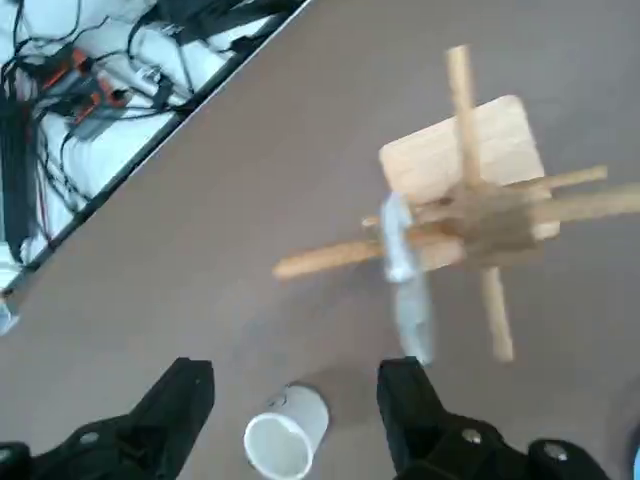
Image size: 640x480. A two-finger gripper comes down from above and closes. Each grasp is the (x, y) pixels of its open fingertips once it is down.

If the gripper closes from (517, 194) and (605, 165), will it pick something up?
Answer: No

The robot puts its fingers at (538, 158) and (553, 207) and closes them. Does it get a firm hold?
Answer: Yes

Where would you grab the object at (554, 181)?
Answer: [[553, 160], [564, 197]]

